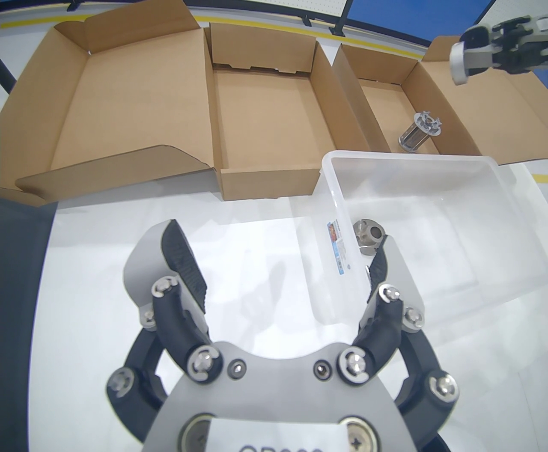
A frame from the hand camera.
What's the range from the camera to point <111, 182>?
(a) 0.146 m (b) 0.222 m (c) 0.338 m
b

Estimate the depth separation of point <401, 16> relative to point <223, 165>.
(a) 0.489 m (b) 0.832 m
b

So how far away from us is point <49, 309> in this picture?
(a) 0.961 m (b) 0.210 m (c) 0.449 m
b

